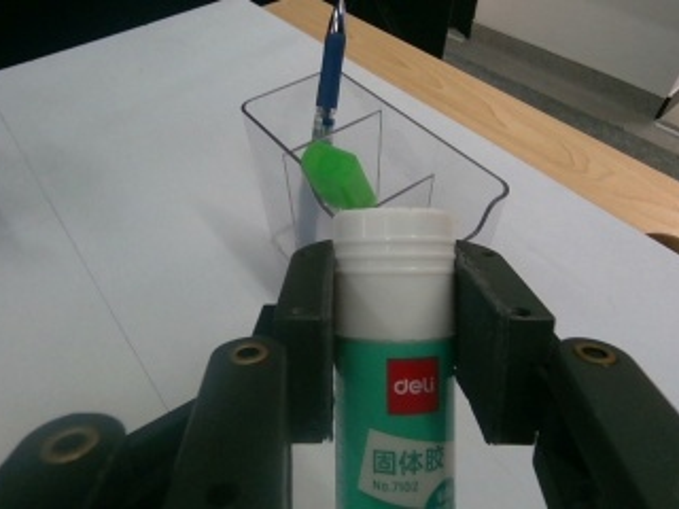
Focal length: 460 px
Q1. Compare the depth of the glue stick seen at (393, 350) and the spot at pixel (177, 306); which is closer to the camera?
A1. The glue stick seen at (393, 350).

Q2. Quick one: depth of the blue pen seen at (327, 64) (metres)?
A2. 0.244 metres.

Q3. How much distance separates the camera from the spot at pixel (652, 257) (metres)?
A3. 0.289 metres.

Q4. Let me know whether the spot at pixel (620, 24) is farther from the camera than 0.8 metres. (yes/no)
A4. Yes.

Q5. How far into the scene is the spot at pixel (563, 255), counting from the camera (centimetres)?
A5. 29.2 centimetres.

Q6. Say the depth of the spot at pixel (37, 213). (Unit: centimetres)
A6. 33.4 centimetres.

